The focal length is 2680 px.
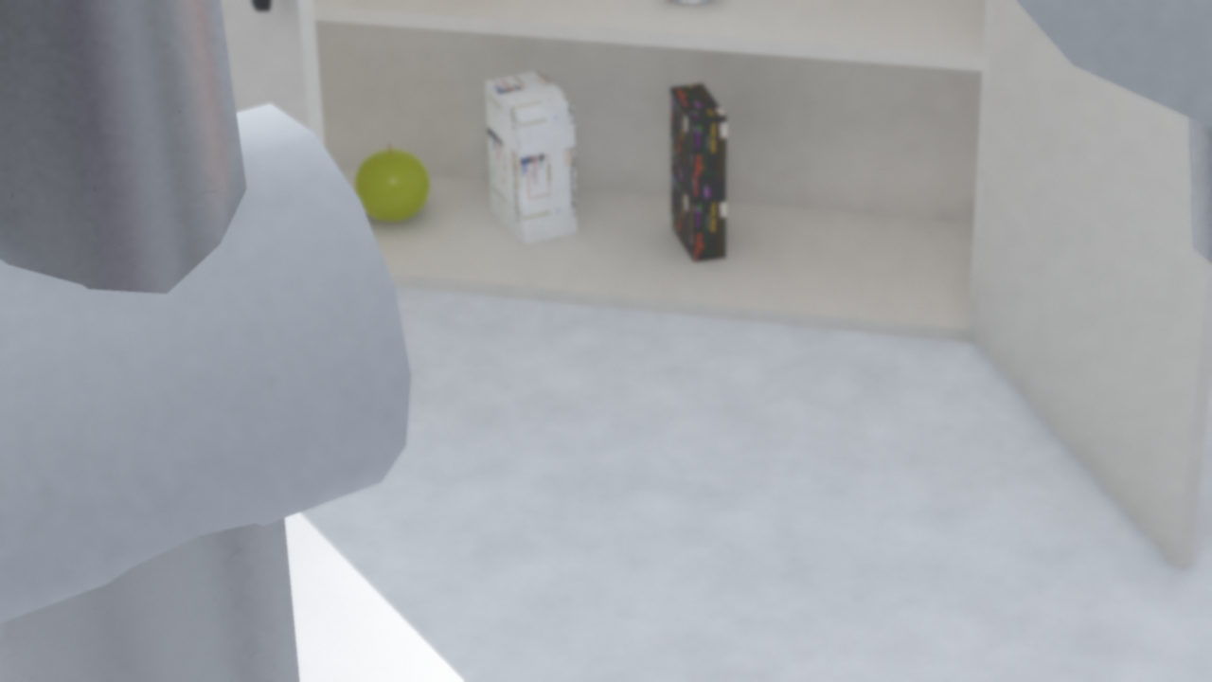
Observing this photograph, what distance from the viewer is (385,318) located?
1.921 feet

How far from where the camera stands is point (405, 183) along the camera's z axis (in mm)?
2862

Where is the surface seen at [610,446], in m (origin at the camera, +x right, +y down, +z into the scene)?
(0.004, 0.100, 2.525)

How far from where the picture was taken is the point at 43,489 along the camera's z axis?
1.799 ft

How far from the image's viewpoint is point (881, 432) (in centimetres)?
253.8

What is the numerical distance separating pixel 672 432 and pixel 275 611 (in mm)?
1930

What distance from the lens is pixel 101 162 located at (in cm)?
54.6

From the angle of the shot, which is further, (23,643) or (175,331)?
(23,643)

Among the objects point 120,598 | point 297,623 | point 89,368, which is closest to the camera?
point 89,368

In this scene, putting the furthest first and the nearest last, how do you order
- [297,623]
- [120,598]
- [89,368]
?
[297,623], [120,598], [89,368]

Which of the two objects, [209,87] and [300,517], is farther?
[300,517]

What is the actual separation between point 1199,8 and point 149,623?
375mm

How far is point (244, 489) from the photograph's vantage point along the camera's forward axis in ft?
1.909

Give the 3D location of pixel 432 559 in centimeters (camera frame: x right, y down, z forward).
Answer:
(-15.4, 19.3, 236.6)

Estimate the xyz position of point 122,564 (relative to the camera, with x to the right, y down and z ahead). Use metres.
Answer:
(-0.105, 0.048, 0.581)

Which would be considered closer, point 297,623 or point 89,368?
point 89,368

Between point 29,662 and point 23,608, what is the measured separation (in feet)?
0.120

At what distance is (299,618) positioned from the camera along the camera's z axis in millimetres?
805

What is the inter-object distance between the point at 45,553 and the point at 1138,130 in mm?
1808

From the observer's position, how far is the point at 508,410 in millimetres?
2586

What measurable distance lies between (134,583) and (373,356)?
73 mm

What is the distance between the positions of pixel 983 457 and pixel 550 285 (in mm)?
522

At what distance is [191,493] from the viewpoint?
57.3 centimetres
